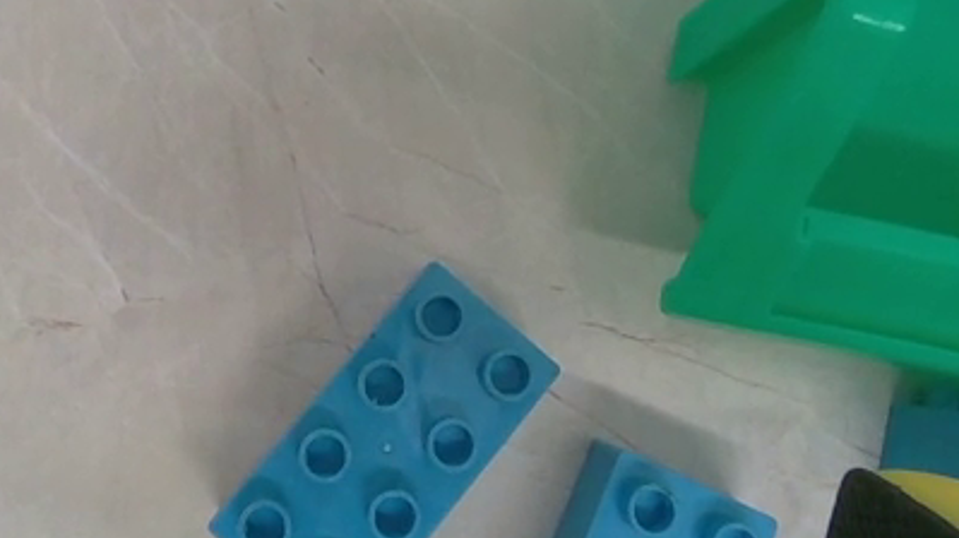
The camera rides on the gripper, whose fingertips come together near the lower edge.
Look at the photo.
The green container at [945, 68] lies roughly 7.0 inches from the fingertips.
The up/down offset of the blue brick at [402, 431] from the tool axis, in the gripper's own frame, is 1.8 inches down.
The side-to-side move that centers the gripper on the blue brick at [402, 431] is 0.3 inches to the right.
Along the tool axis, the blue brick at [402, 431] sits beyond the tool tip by 2.5 inches.
